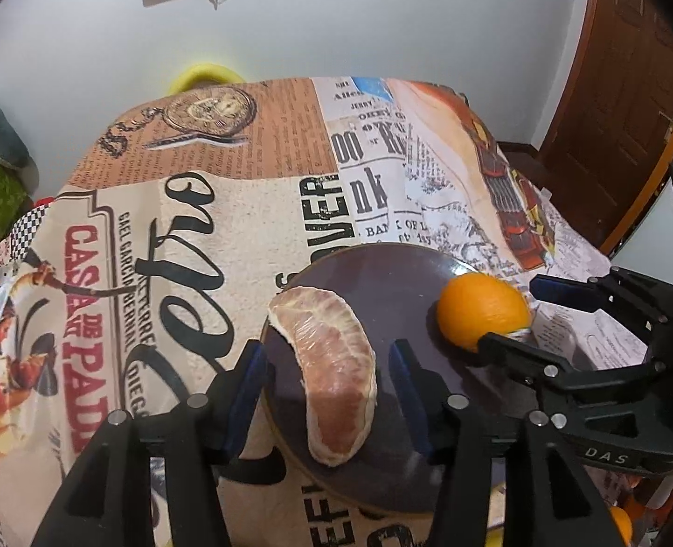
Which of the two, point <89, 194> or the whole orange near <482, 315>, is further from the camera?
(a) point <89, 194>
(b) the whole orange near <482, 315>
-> a
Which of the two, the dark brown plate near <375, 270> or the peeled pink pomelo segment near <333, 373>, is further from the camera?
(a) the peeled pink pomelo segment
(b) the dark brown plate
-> b
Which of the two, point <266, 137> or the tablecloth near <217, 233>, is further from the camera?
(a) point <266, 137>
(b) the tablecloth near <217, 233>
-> a
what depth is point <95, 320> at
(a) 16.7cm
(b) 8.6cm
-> a
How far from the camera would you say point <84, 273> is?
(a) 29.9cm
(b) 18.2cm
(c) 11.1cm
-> b
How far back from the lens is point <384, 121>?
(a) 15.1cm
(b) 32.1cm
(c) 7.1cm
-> b
